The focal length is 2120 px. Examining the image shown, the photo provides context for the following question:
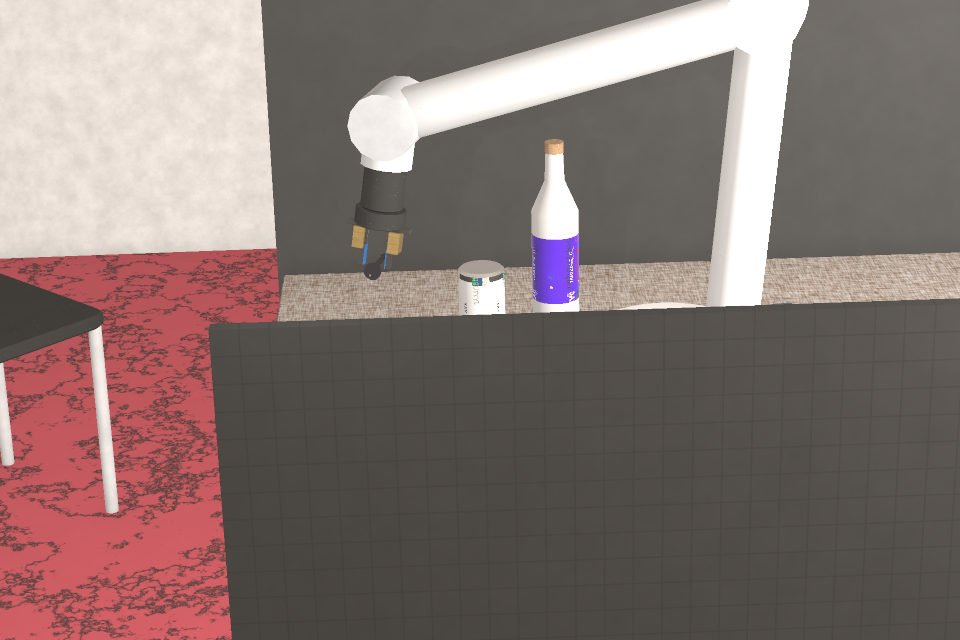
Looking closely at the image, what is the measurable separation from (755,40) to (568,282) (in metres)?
0.731

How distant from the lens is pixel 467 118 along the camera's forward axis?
296.5 centimetres

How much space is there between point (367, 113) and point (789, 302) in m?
0.806

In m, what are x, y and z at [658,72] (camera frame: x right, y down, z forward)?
(0.302, -0.419, 3.580)

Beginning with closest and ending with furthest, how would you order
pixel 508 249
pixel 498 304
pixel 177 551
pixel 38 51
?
pixel 498 304 < pixel 508 249 < pixel 177 551 < pixel 38 51

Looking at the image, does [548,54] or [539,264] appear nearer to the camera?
[548,54]

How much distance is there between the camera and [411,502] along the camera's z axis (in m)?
2.613

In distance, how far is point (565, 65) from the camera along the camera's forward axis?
2886mm

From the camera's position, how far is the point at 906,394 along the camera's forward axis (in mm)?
2582

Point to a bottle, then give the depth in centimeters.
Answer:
(555, 239), 337.3 centimeters

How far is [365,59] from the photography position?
3.555 m

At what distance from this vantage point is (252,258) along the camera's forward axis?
6.121 meters

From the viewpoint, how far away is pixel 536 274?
3413mm

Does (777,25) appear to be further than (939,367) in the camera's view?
Yes

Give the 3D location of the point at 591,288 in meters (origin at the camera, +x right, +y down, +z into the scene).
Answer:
(0.189, -0.053, 3.591)

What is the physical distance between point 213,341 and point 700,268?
4.416ft

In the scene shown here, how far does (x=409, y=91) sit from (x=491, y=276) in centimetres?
45.8

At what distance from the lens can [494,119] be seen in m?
3.600
